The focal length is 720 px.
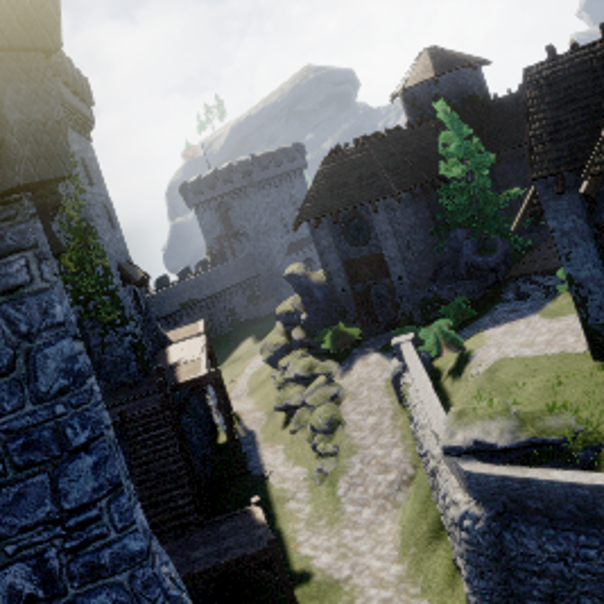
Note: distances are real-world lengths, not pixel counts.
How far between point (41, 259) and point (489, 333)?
88.7ft

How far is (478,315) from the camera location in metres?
36.7

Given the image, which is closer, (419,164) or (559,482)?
(559,482)

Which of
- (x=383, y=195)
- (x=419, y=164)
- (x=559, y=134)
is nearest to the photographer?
(x=559, y=134)

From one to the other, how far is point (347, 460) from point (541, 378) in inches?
399

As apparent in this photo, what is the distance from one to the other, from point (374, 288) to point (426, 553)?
23450 mm

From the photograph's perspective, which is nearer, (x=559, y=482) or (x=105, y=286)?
(x=559, y=482)

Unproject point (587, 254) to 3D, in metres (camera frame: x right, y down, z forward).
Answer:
(8.00, -1.47, 23.29)

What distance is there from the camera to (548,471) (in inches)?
722

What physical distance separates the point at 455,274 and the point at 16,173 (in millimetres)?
34533

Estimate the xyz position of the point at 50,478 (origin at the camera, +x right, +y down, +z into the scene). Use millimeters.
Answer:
(-2728, 1919, 7582)

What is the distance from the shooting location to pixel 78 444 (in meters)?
7.68

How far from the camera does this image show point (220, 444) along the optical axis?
135ft

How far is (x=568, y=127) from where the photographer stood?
22737mm

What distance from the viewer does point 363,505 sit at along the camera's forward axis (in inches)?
1136

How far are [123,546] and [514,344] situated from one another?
74.4ft

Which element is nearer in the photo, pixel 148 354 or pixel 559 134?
pixel 559 134

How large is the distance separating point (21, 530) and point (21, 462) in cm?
73

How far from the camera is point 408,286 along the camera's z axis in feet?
135

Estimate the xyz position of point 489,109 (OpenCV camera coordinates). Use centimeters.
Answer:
(1160, -1250, 4957)

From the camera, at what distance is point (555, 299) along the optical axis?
33404 millimetres

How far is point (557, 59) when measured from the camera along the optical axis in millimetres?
23539

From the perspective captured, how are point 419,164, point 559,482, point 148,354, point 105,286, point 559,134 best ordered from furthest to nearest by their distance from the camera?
point 419,164 > point 148,354 > point 105,286 > point 559,134 > point 559,482
